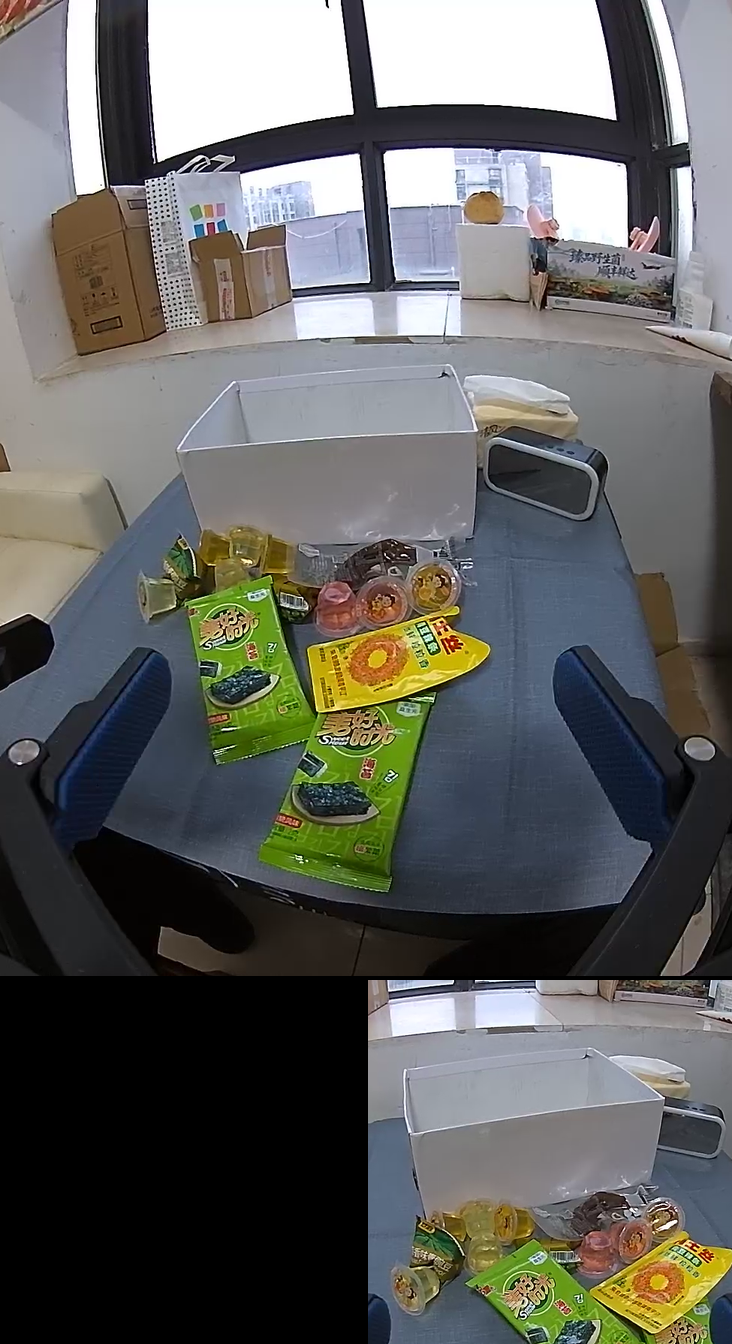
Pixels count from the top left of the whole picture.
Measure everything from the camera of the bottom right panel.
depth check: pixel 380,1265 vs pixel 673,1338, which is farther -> Pixel 380,1265.
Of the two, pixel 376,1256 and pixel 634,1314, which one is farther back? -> Pixel 376,1256.
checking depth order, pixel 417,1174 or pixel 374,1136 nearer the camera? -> Pixel 417,1174.
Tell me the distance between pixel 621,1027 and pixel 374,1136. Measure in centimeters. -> 49.4 cm.
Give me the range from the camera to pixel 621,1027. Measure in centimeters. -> 71.6 cm.
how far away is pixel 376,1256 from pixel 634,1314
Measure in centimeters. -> 26.7 cm.
